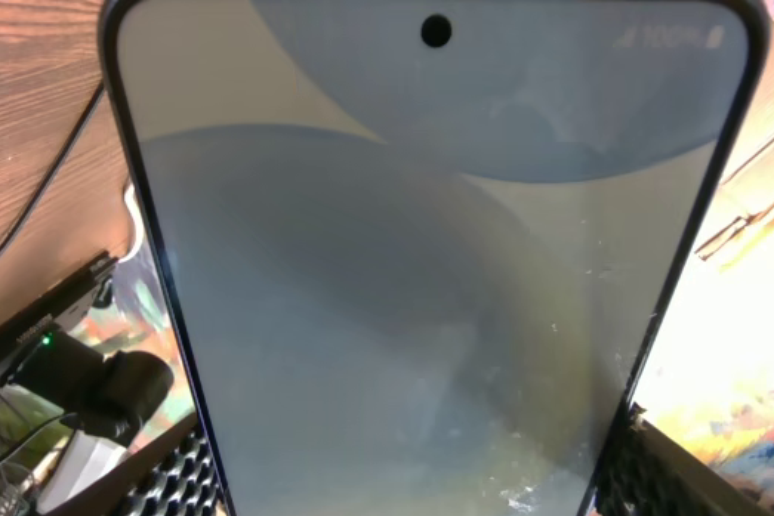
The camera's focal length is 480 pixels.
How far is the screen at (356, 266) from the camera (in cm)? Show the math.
Actual size: about 6.6 cm
Endpoints: (167, 266), (669, 266)
Apparent size = 669 - 167 = 502 px
Depth = focal length * actual size / apparent size = 480 * 6.6 / 502 = 6.3 cm
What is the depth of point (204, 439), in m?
0.09
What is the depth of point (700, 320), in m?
1.04
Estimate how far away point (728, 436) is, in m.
1.20
